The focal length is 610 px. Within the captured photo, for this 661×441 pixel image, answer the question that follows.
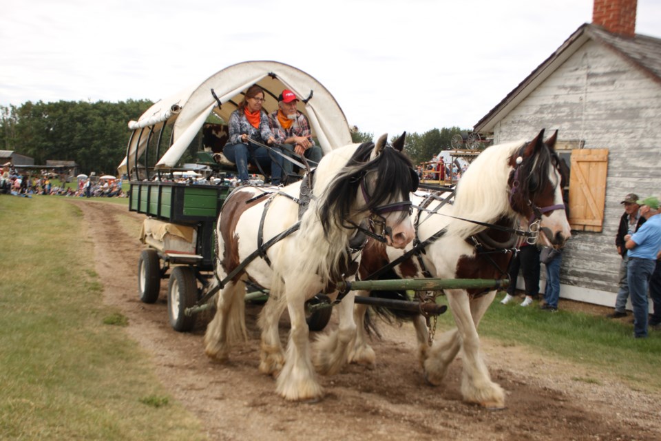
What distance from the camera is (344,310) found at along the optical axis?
203 inches

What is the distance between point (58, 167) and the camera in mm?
65625

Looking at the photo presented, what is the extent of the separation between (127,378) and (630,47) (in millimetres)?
9217

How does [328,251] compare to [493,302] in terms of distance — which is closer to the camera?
[328,251]

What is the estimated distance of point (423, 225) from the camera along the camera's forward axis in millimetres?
5406

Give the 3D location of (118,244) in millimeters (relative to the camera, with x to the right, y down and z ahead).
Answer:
(-5436, 628, 15742)

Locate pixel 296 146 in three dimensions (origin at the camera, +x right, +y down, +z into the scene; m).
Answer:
(-0.38, -0.82, 6.77)

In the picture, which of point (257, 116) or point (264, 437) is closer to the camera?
point (264, 437)

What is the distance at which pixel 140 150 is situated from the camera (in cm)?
896

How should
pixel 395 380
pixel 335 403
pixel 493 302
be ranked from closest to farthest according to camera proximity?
pixel 335 403, pixel 395 380, pixel 493 302

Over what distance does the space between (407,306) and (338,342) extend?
0.68 m

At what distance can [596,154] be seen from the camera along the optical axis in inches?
396

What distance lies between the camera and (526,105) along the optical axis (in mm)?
11367

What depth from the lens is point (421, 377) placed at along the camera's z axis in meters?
6.01

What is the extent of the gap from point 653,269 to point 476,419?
4.74 m

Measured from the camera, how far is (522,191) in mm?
4727

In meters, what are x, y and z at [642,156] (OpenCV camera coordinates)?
(4.87, -1.00, 9.58)

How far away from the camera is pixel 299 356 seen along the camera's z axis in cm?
504

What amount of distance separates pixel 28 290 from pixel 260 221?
4.97 meters

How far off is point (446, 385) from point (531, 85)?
709cm

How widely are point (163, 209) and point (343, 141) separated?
2347 millimetres

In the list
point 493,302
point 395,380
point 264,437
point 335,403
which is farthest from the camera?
point 493,302
